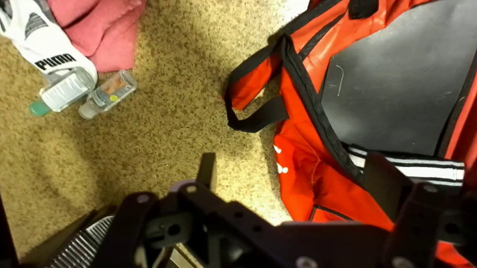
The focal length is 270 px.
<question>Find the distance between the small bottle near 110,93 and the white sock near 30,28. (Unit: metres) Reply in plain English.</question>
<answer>The vector from the small bottle near 110,93 to the white sock near 30,28 has a length of 0.117m.</answer>
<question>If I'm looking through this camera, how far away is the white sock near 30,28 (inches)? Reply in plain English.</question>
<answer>From the lens, the white sock near 30,28 is about 13.2in away.</answer>
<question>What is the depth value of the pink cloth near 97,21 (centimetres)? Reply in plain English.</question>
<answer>The pink cloth near 97,21 has a depth from the camera of 36.7cm.</answer>
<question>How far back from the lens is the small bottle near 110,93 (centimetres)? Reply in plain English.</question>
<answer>The small bottle near 110,93 sits 40.5cm from the camera.</answer>
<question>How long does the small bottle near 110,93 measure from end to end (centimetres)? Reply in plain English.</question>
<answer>The physical length of the small bottle near 110,93 comes to roughly 9.9cm.</answer>
